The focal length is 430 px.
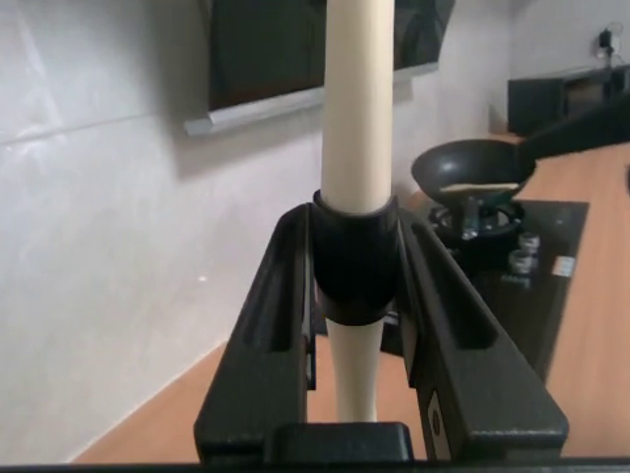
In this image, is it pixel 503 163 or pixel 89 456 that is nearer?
pixel 89 456

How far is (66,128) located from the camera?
0.512 m

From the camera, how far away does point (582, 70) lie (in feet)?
4.605

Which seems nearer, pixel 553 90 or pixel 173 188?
pixel 173 188

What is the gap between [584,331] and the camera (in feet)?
2.006

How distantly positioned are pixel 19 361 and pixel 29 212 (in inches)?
7.00

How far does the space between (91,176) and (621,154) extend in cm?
140.4

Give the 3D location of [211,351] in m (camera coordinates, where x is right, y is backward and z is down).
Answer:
(-0.180, -0.742, 0.200)

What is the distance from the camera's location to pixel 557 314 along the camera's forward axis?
0.641m

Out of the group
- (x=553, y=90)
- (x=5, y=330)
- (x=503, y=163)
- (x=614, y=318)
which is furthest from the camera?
(x=553, y=90)

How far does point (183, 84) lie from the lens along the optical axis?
63.9 centimetres

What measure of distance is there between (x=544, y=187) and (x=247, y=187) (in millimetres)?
765

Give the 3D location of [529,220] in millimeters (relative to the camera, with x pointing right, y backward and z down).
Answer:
(466, -912, -36)

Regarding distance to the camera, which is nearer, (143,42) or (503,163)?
(143,42)

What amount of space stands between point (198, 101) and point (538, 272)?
63.7 centimetres

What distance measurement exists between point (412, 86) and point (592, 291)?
0.718 meters

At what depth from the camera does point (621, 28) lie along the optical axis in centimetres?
144.2

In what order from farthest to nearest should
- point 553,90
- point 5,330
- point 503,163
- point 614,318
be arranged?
1. point 553,90
2. point 503,163
3. point 614,318
4. point 5,330

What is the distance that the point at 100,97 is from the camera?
541 mm

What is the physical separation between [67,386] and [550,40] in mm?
1844

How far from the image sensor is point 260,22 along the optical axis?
552 millimetres

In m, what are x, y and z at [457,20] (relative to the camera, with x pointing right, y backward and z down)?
(0.439, -1.302, -0.667)

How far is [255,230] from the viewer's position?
31.80 inches
